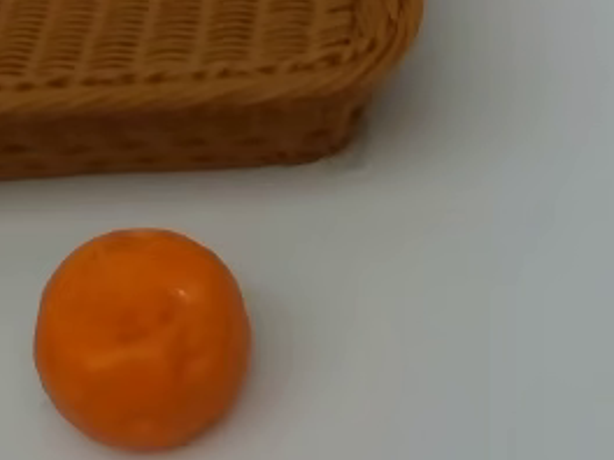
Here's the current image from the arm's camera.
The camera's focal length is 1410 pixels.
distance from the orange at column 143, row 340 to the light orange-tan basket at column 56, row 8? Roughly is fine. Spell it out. Twenty-six centimetres
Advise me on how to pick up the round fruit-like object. Grip it gently around its sides so that it doesn't roll away or get squashed.
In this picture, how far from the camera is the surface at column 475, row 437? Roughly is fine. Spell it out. Forty-six centimetres
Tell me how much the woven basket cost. I can't tell what the basket cost from a photo.
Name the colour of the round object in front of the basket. Bright orange
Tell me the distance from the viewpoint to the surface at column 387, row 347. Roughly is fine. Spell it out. Forty-nine centimetres
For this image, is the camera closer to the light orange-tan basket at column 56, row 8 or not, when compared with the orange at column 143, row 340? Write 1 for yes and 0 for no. 0
